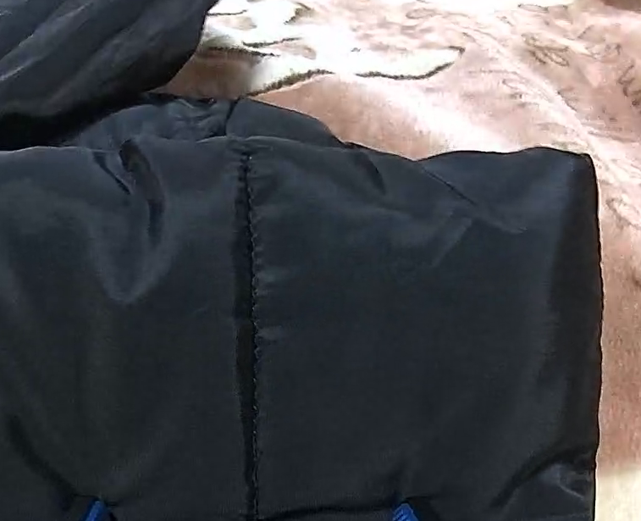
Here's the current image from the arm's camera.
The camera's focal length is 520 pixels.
1. is point (249, 47) closer than 50 cm to the camera
True or false?
true
2. What's the distance between point (117, 398) and point (249, 47)? A rough figure will do. Reply in plain English.
distance from point (117, 398) to point (249, 47) is roughly 28 cm
3. Camera-to-point (534, 372) range? A rough figure will do. Reply in plain English.
From where the picture was taken, point (534, 372) is about 11 cm away.
4. Of point (117, 398) and point (450, 111), which lies nearer to the camera? Reply in plain English.
Comparing point (117, 398) with point (450, 111), the nearer to the camera is point (117, 398).
5. What distance separates point (34, 216) from point (263, 245)? A rough figure will do. Reply in plain English.
The segment joining point (34, 216) and point (263, 245) has a length of 5 cm.
6. Checking: how far is point (34, 216) from my camera right now? A rough figure will do. Reply in plain English.
Point (34, 216) is at a depth of 11 cm.
